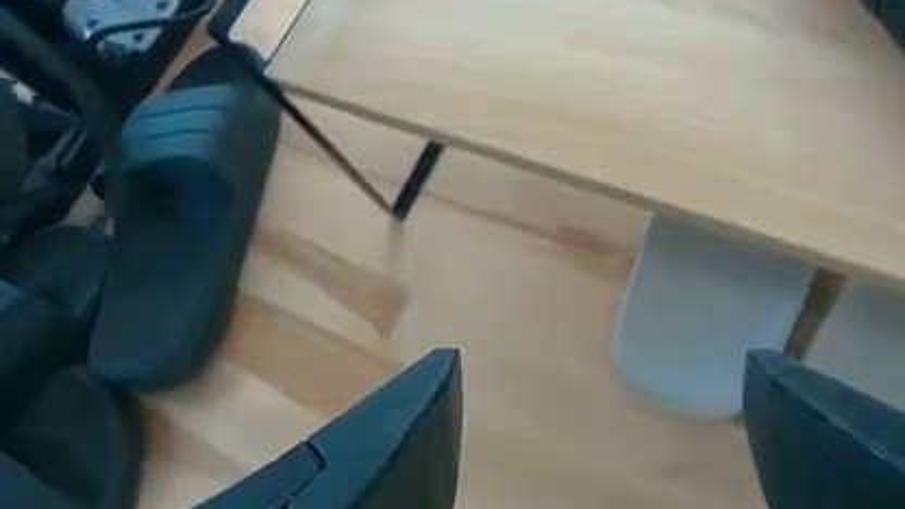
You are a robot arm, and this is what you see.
[request] Along the approach direction, how far is the black slide located at x=201, y=131 past the fingertips?
[reply] 33.8 centimeters.
[request] Estimate the left/right move needed to align the gripper with the black slide located at x=201, y=131.
[reply] Left: 22.8 centimeters.
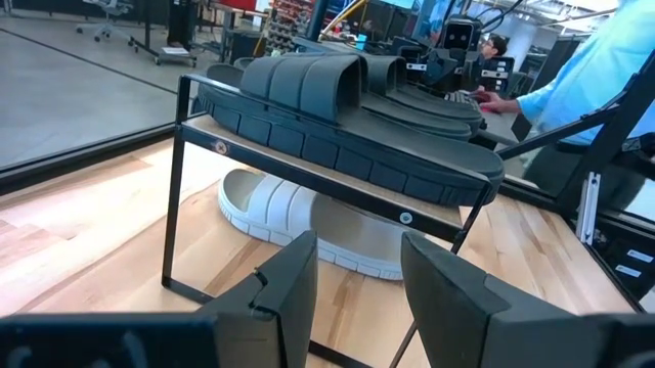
[request] Along the approach direction, how far is the black slide located at x=290, y=107 past the fingertips?
[reply] 12.5 centimeters.
[request] Estimate the left/right move needed to align the gripper with the black slide located at x=290, y=107.
[reply] Left: 3.7 centimeters.
